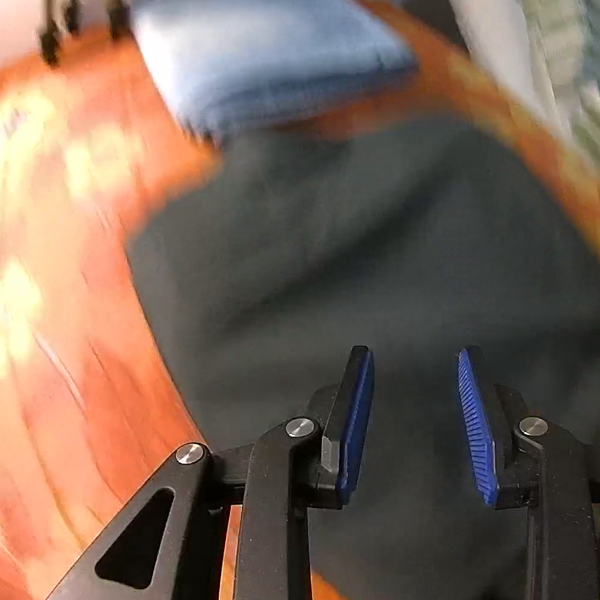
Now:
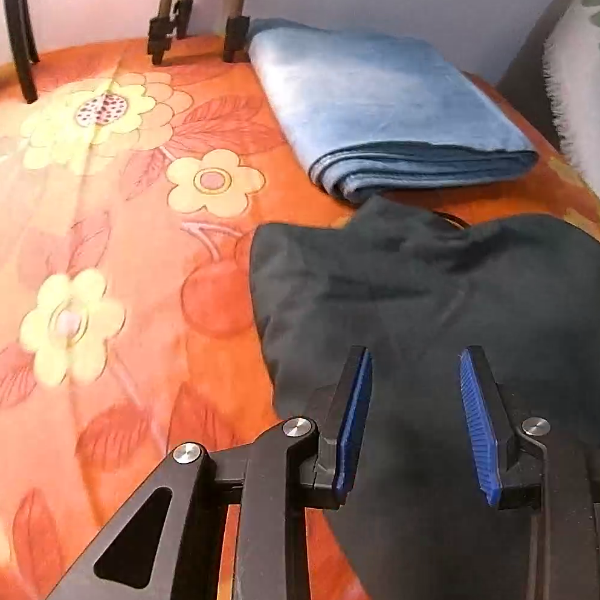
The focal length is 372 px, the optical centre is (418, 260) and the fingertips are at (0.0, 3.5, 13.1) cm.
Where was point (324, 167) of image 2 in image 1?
[195, 121]
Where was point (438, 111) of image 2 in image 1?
[315, 44]
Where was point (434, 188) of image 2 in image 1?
[308, 118]
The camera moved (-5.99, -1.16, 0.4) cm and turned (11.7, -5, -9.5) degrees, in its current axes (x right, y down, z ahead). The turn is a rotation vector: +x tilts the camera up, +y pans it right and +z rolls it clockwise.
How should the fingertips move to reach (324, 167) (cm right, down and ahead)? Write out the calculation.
In image 1: (195, 121)
Lens distortion: too large to triangulate
Estimated depth ≈ 23.6 cm
Right of the camera ≈ -6.2 cm
Down from the camera ≈ -6.2 cm
From the fingertips = (right, down, depth) − fingertips = (-6.2, -6.2, 23.6) − (0.0, 3.5, 13.1) = (-6.2, -9.7, 10.5) cm
Between the fingers? no
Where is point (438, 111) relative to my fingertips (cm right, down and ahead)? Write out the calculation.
In image 1: (315, 44)
Lens distortion: too large to triangulate
Estimated depth ≈ 32.6 cm
Right of the camera ≈ 1.8 cm
Down from the camera ≈ -13.9 cm
From the fingertips = (right, down, depth) − fingertips = (1.8, -13.9, 32.6) − (0.0, 3.5, 13.1) = (1.8, -17.4, 19.5) cm
Between the fingers? no
